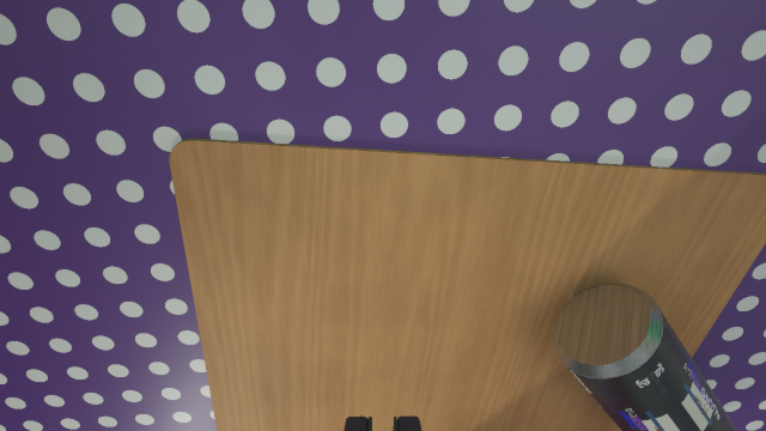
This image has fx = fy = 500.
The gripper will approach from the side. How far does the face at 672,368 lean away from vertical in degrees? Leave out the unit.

51

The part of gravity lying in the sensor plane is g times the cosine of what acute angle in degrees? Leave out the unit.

56

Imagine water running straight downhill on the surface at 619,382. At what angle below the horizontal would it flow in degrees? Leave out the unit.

13

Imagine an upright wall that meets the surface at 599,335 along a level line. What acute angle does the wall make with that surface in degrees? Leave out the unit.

0

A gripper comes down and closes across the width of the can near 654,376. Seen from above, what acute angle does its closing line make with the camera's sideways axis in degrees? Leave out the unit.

35

